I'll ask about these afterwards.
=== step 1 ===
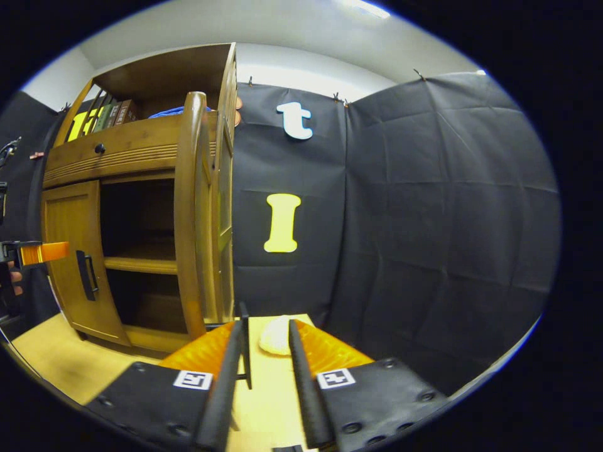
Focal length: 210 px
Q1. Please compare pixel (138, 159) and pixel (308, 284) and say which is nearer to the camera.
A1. Pixel (138, 159).

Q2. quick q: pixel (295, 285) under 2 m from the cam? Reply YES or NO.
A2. YES.

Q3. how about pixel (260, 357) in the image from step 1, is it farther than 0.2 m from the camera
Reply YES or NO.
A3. YES.

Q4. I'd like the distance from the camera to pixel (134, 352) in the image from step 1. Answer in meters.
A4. 0.36 m.

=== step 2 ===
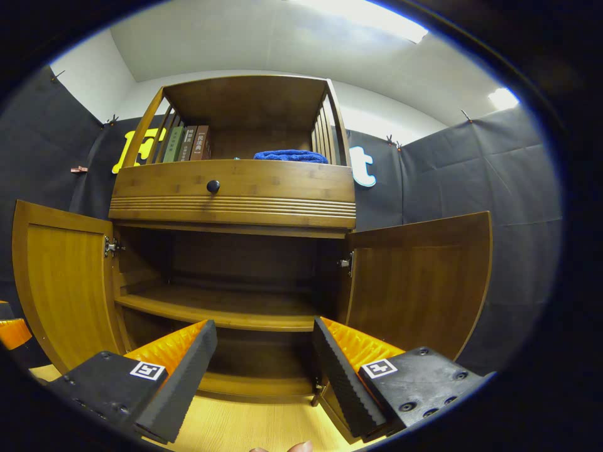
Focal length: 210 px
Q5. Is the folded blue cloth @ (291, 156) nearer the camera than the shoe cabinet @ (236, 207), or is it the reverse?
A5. The shoe cabinet.

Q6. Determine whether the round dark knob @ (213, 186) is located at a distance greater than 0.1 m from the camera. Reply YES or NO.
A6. YES.

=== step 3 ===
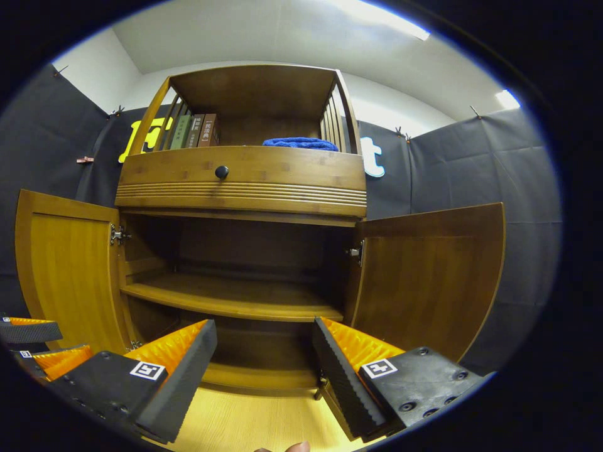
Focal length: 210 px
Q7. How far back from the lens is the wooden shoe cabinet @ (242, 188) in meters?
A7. 0.36 m.

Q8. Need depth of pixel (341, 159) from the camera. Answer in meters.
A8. 0.40 m.

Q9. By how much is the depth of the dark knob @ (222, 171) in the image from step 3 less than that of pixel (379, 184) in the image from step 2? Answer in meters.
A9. 0.79 m.

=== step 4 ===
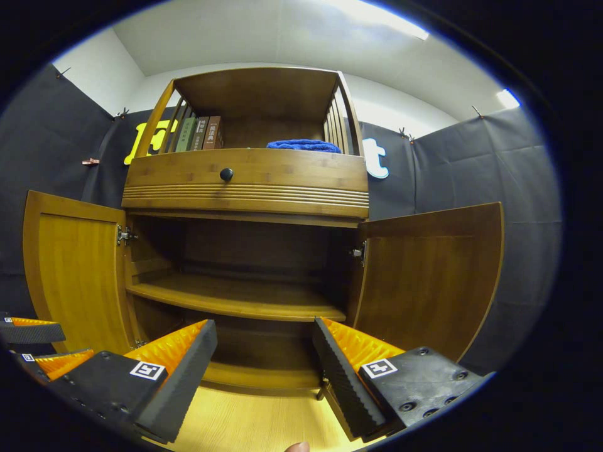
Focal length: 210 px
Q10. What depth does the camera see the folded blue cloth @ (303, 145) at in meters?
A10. 0.49 m.

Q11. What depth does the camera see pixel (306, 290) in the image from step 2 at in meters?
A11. 0.77 m.

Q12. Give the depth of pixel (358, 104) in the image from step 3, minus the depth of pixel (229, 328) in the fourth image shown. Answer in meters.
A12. 0.47 m.

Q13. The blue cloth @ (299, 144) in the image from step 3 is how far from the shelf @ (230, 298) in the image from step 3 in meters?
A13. 0.48 m.

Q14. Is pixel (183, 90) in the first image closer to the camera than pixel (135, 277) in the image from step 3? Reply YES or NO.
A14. NO.

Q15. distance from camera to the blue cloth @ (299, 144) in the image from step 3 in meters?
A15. 0.48 m.

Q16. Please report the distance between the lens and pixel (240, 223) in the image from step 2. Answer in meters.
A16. 0.36 m.

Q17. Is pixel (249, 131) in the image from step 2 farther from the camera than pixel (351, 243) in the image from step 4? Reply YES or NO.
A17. YES.

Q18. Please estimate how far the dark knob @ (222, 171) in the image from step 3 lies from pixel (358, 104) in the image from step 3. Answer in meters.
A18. 1.36 m.

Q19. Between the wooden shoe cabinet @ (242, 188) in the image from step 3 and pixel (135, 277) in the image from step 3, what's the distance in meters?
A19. 0.41 m.

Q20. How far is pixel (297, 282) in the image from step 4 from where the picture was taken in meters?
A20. 0.73 m.

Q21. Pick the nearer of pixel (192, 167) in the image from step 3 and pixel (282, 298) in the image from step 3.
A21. Pixel (192, 167) in the image from step 3.

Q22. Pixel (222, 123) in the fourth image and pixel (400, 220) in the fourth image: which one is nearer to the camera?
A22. Pixel (400, 220) in the fourth image.

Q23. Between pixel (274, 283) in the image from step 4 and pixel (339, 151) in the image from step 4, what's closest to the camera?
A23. Pixel (339, 151) in the image from step 4.

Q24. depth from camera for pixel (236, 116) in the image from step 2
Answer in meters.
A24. 0.70 m.

